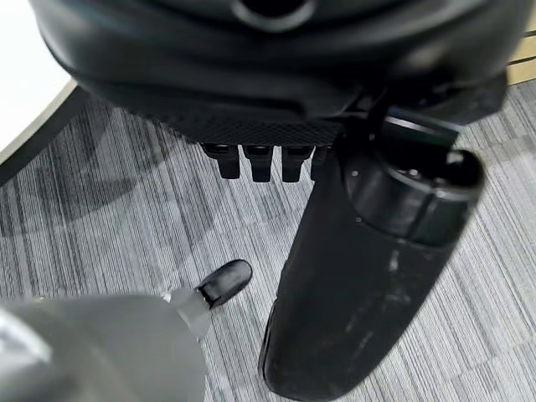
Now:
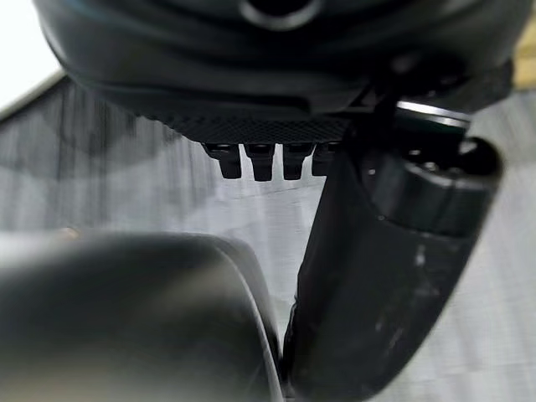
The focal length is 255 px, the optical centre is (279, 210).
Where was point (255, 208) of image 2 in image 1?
[259, 237]
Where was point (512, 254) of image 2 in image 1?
[501, 250]
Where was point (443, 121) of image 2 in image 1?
moved
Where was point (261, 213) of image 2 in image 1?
[267, 241]
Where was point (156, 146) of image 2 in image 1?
[128, 177]
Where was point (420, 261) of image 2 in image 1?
on the gripper
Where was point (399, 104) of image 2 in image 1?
moved
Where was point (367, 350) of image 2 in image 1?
on the gripper
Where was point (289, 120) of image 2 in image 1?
on the gripper
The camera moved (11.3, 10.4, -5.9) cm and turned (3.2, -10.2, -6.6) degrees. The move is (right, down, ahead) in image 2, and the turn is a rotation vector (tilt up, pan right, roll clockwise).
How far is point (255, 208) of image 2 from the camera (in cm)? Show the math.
In image 1: (259, 237)
Lens distortion: small
Corrected for the turn = (259, 237) rotated by (-3.2, 10.2, 6.6) degrees = (301, 252)
Parallax in x = 301 - 255 = 46 px
Pixels from centre = 301 - 279 = 22 px
Depth = (focal length × move right - pixels from centre × move ahead) / parallax = (255 × 11.3 - 22 × (-5.9)) / 46 = (2881.5 - (-129.8)) / 46 = 3011.3 / 46 = 65.5 cm
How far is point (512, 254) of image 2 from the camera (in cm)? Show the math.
In image 1: (501, 250)
Lens distortion: small
Corrected for the turn = (501, 250) rotated by (-3.2, 10.2, 6.6) degrees = (592, 308)
Parallax in x = 592 - 512 = 80 px
Pixels from centre = 592 - 279 = 313 px
Depth = (focal length × move right - pixels from centre × move ahead) / parallax = (255 × 11.3 - 313 × (-5.9)) / 80 = (2881.5 - (-1846.7)) / 80 = 4728.2 / 80 = 59.1 cm
